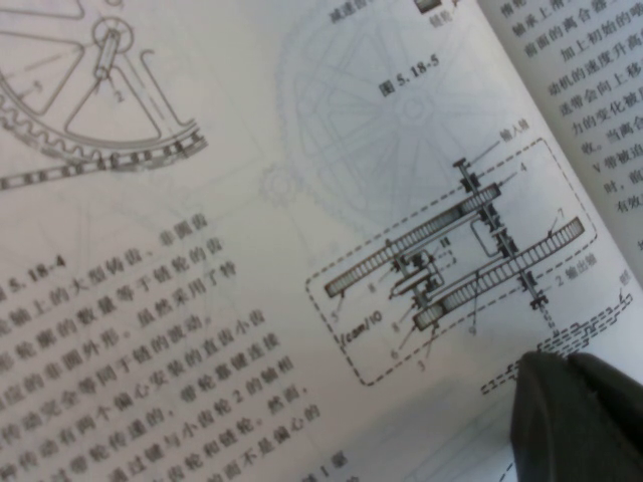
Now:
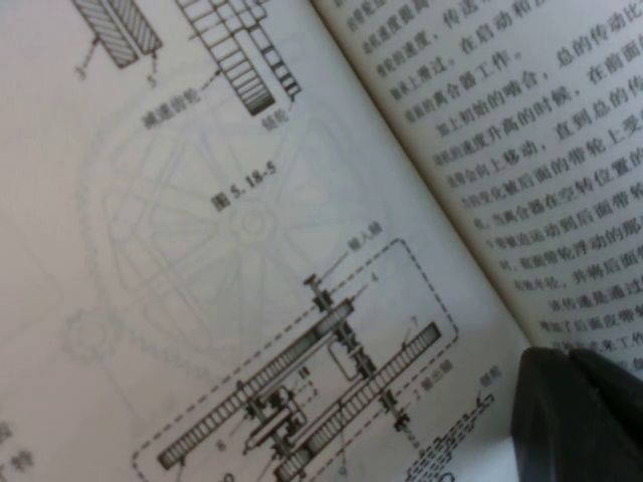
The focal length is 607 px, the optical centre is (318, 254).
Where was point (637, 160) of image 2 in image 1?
out of view
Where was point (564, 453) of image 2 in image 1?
on the gripper
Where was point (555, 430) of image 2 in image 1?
on the gripper
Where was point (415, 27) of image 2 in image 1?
out of view
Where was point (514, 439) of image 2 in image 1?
on the gripper
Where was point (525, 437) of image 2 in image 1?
on the gripper
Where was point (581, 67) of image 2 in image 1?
out of view
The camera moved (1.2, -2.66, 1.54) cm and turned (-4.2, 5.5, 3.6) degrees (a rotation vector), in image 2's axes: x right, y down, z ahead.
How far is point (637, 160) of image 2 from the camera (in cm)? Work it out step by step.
Match in image 1: out of view, so can't triangulate
Depth: about 10.1 cm
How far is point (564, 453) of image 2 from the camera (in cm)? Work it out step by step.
Match in image 1: it moves with the camera, so can't triangulate
Depth: about 7.3 cm
